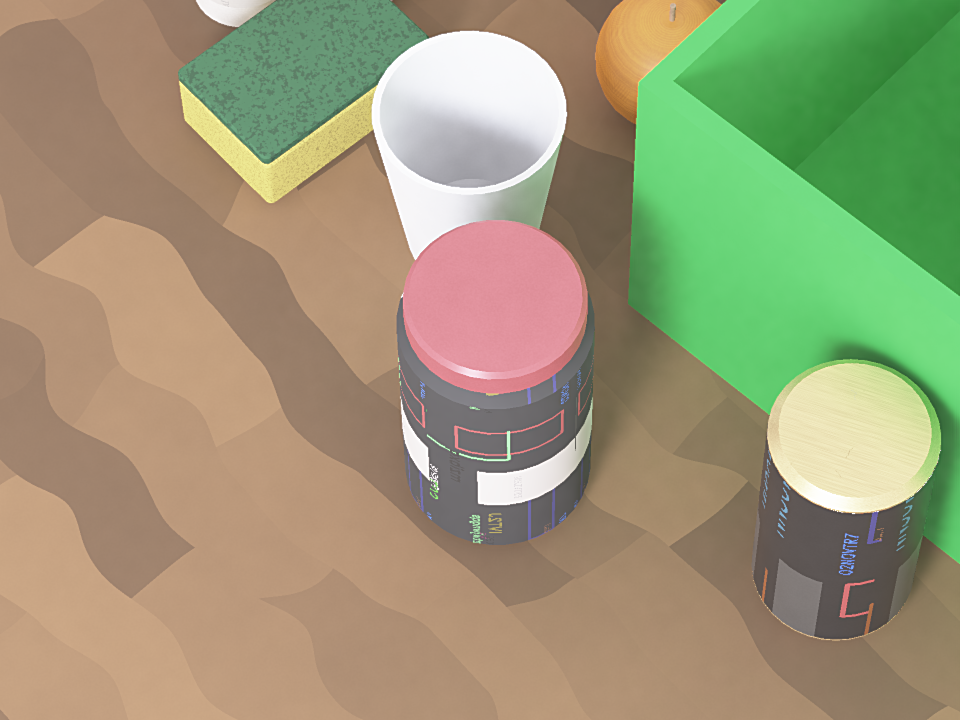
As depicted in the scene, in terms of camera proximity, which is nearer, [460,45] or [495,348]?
[495,348]

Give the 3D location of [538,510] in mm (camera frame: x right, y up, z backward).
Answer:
(24, -61, -1498)

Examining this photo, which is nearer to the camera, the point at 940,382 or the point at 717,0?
the point at 940,382

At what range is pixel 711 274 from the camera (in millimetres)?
1500

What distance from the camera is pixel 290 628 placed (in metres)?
1.506

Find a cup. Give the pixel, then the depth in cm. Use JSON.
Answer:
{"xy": [468, 133], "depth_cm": 158.1}

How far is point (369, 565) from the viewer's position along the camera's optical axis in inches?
59.81

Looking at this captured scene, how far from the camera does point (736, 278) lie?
4.874ft

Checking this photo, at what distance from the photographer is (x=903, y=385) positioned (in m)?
1.418

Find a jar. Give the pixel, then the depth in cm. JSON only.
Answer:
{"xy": [496, 381], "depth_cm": 140.3}

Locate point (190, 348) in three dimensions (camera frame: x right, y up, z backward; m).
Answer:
(-0.122, 0.005, -1.570)

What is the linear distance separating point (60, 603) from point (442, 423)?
0.188 metres

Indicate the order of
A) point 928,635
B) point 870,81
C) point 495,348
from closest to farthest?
1. point 495,348
2. point 928,635
3. point 870,81

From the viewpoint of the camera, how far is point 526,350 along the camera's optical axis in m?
1.405

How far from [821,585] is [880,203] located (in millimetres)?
215

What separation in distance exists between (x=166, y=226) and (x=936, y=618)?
371 millimetres

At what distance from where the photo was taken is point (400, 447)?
1546 mm

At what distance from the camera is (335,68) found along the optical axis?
5.226 feet

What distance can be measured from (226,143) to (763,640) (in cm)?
31.9
